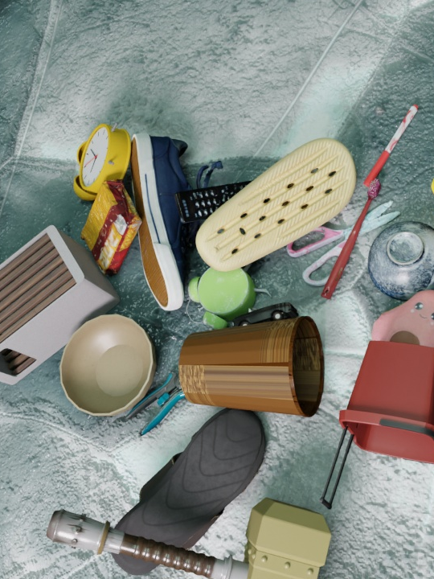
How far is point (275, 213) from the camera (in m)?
1.04
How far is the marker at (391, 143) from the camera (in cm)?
108.5
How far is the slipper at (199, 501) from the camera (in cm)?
100.1
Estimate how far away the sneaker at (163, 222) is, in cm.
113.2
